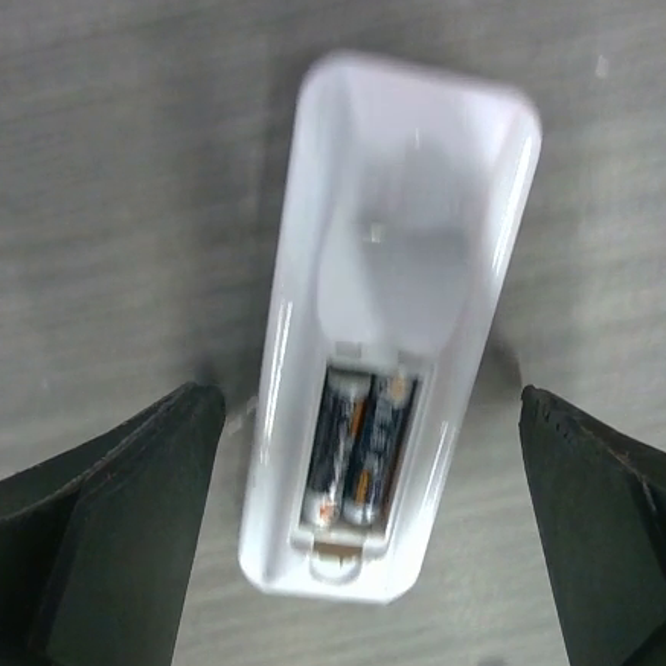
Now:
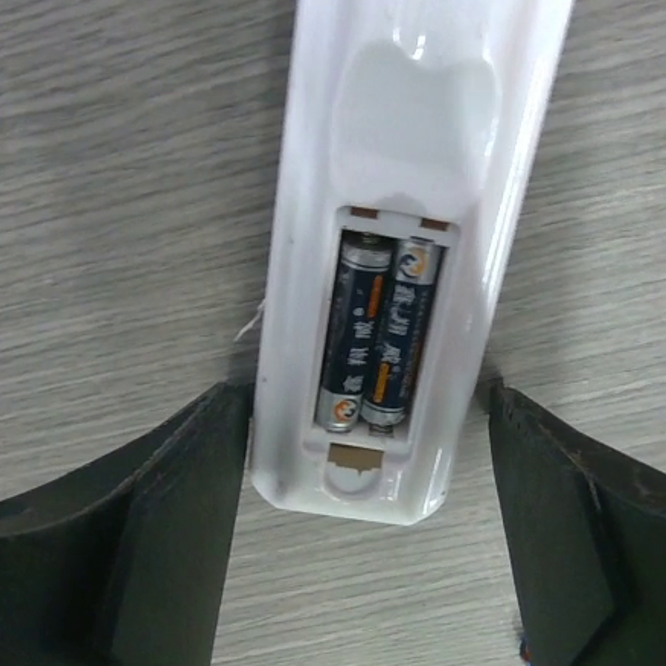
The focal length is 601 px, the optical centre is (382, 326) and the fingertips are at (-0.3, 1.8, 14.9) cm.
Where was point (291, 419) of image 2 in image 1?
[279, 518]
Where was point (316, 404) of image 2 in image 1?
[302, 507]
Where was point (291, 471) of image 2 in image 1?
[278, 562]
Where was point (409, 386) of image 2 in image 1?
[385, 491]
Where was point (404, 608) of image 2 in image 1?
[377, 663]
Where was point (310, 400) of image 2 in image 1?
[297, 502]
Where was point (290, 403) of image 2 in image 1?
[278, 504]
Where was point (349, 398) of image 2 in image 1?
[332, 504]
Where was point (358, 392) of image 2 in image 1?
[340, 497]
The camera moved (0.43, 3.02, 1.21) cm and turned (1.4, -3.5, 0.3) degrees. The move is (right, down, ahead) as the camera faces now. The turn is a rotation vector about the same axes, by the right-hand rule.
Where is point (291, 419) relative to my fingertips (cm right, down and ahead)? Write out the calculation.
Match in image 1: (279, 518)
Lens distortion: small
With the camera's turn undone = (279, 518) rotated by (-1.4, 3.5, -0.3) degrees = (317, 533)
Disparity in y = 533 - 419 = 114 px
Pixels from centre = 533 - 326 = 207 px
Depth = (focal length * move down - pixels from centre * move ahead) / disparity = (601 * 3.02 - 207 * 1.21) / 114 = (1815.02 - 250.47) / 114 = 1564.55 / 114 = 13.7 cm
Right of the camera = (x - centre x) * depth / focal length = (291 - 382) * 13.7 / 601 = -2.1 cm
Down from the camera = (y - centre y) * depth / focal length = (419 - 326) * 13.7 / 601 = 2.1 cm
Offset = (right, down, depth) - fingertips = (-2.1, 2.1, 13.7) - (-0.3, 1.8, 14.9) = (-1.8, 0.3, -1.2) cm
Would closing now pinch that exact spot? yes
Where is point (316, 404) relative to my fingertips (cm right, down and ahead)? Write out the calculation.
Match in image 1: (302, 507)
Lens distortion: small
With the camera's turn undone = (302, 507) rotated by (-1.4, 3.5, -0.3) degrees = (340, 522)
Disparity in y = 522 - 404 = 118 px
Pixels from centre = 522 - 326 = 196 px
Depth = (focal length * move down - pixels from centre * move ahead) / disparity = (601 * 3.02 - 196 * 1.21) / 118 = (1815.02 - 237.16) / 118 = 1577.86 / 118 = 13.4 cm
Right of the camera = (x - centre x) * depth / focal length = (316 - 382) * 13.4 / 601 = -1.5 cm
Down from the camera = (y - centre y) * depth / focal length = (404 - 326) * 13.4 / 601 = 1.7 cm
Offset = (right, down, depth) - fingertips = (-1.5, 1.7, 13.4) - (-0.3, 1.8, 14.9) = (-1.2, -0.1, -1.5) cm
Would closing now pinch that exact spot? maybe
